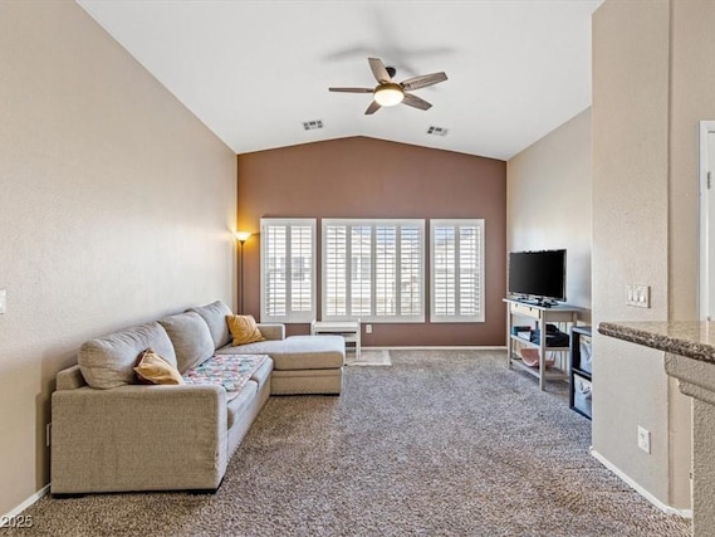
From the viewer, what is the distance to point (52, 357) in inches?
101

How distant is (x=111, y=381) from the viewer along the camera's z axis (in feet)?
8.26

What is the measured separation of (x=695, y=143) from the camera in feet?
7.39

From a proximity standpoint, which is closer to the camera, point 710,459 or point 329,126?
point 710,459

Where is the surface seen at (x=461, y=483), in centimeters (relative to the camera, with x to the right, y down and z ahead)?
(65, 135, 256)

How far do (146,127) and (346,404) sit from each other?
3163 millimetres

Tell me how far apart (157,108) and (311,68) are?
1508 millimetres

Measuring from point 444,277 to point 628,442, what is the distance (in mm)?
4107

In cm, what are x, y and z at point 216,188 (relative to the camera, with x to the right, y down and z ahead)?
(-190, -109, 559)

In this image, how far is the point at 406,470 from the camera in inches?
107

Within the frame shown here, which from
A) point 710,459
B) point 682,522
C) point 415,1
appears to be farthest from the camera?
point 415,1

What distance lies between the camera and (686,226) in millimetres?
2250

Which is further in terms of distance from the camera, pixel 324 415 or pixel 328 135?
pixel 328 135

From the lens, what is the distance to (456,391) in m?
4.41

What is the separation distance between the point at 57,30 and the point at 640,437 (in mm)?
4364

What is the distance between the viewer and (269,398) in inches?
165

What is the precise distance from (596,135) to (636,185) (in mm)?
647

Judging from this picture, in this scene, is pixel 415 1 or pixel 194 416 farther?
pixel 415 1

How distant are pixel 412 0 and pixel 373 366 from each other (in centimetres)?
412

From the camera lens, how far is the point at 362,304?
6527 millimetres

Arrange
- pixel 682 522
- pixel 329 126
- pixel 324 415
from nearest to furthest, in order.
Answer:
pixel 682 522 → pixel 324 415 → pixel 329 126

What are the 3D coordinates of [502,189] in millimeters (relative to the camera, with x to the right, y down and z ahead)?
(2337, -1277, 6598)

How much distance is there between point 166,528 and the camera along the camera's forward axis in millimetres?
2148
